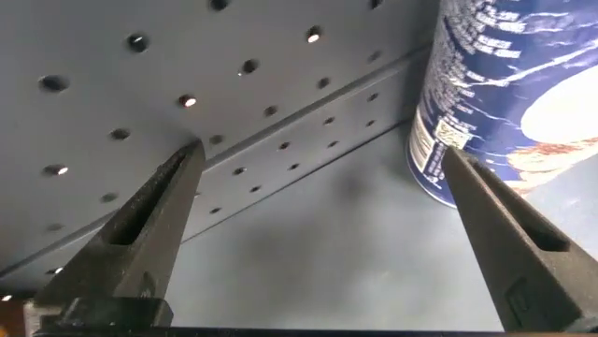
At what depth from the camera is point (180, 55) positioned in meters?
0.085

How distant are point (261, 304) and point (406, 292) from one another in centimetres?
7.3

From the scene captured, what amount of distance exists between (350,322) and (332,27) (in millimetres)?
130

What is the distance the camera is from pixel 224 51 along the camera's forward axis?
3.55 inches

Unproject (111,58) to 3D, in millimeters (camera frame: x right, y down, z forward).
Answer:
(-48, -29, 77)

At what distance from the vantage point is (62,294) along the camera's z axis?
0.214ft

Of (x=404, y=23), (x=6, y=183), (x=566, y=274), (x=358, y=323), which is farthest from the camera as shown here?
(x=358, y=323)

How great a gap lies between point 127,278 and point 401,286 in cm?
12.4

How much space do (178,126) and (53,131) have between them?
0.035 m

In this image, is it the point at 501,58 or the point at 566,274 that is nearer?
the point at 566,274

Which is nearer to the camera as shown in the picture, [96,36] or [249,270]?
[96,36]

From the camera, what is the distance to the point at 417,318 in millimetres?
144

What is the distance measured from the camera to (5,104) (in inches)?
2.93

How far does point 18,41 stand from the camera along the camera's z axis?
6.6 centimetres

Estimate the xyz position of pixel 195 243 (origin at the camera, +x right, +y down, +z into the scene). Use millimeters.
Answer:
(-59, 41, 173)

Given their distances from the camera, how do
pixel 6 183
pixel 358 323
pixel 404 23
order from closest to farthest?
pixel 6 183 < pixel 404 23 < pixel 358 323

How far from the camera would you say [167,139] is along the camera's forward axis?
0.108 metres

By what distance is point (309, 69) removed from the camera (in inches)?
4.39

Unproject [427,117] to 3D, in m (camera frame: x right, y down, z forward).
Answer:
(0.057, -0.024, 0.136)

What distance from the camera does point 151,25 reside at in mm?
75

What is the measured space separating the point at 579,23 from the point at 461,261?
111mm

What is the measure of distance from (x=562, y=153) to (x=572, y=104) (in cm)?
2.9

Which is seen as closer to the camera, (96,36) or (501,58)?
(96,36)
